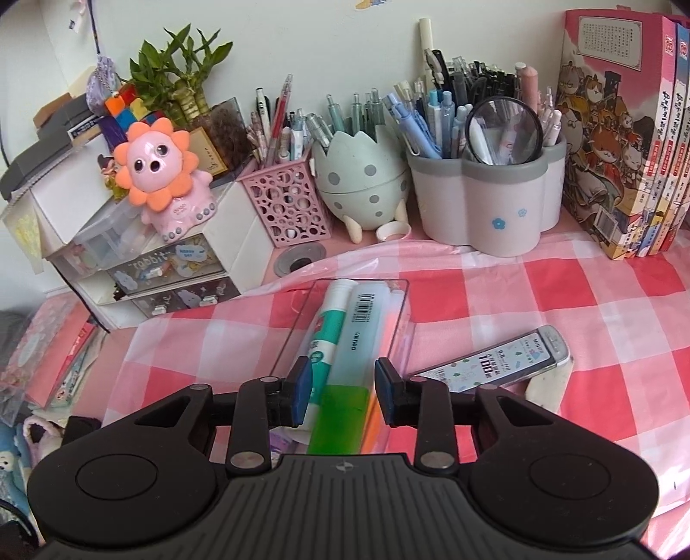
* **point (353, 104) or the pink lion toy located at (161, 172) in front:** the pink lion toy located at (161, 172)
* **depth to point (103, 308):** 0.33 m
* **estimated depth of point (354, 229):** 0.32 m
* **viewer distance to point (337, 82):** 0.28 m
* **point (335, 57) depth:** 0.27 m
